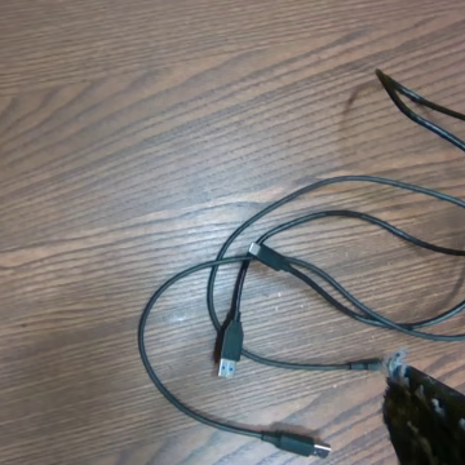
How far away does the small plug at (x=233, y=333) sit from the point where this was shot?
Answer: 306 mm.
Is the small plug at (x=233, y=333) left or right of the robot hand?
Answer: Right.
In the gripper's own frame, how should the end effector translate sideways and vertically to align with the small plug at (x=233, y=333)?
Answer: 34 mm to the right and 128 mm down.
